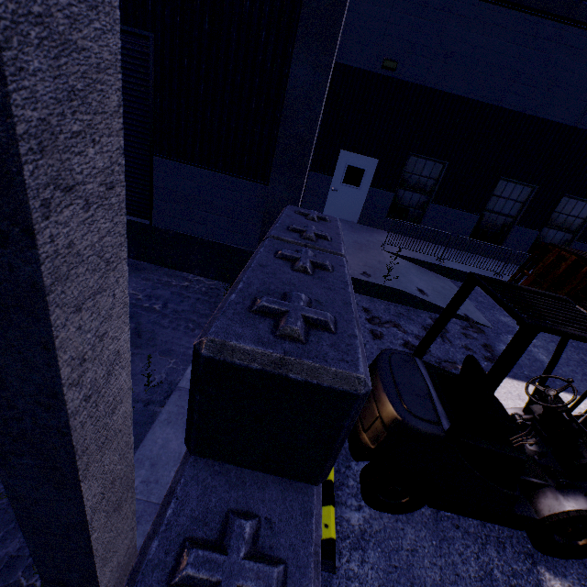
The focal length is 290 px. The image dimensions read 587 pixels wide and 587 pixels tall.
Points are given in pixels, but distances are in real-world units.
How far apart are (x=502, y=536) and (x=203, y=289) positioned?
6.73m

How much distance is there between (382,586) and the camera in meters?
2.32

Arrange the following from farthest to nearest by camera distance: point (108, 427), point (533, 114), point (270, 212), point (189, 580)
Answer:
point (533, 114) → point (270, 212) → point (189, 580) → point (108, 427)

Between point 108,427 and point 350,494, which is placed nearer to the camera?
point 108,427

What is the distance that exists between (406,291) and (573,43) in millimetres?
10009

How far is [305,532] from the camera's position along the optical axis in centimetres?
175

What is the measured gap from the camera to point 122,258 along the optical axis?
30.0 inches

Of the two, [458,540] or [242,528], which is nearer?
[242,528]

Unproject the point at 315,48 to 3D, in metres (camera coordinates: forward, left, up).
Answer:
(4.91, -0.36, 4.10)

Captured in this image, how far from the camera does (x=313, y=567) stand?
1.62 m

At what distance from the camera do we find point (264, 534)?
1698 millimetres

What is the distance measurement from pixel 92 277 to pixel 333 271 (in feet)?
7.46

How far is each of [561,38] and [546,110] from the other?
1905 millimetres

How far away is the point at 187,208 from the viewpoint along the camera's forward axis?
6543 millimetres

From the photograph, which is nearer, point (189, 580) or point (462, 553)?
point (189, 580)

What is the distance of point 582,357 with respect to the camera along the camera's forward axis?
6891 millimetres

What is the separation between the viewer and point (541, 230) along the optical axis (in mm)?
11594

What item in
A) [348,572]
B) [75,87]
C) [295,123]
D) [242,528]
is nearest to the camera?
[75,87]

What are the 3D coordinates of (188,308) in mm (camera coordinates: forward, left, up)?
(6414, 2295, -331)

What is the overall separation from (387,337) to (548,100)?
10.7m

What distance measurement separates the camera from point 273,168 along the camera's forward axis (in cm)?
581

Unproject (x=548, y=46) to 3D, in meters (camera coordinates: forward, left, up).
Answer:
(9.20, -7.98, 7.75)

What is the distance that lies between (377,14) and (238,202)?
8.35m
